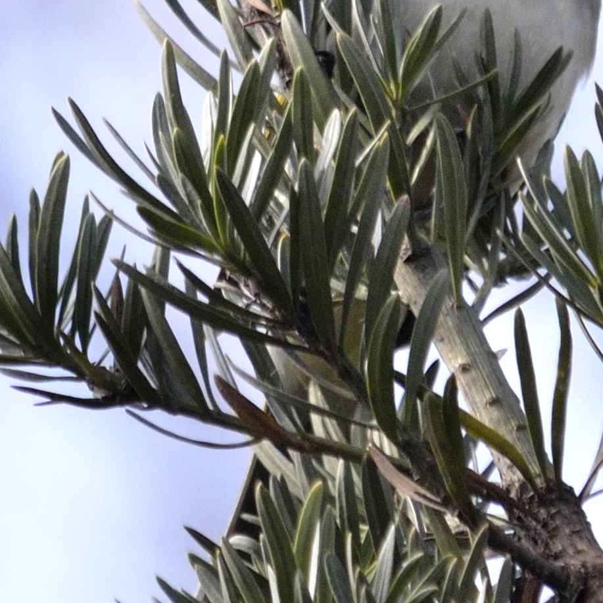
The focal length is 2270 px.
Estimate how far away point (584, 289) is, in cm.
42.9
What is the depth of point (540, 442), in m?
0.44
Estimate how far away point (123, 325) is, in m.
0.44
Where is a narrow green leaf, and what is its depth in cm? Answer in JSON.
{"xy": [561, 389], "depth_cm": 44.3}
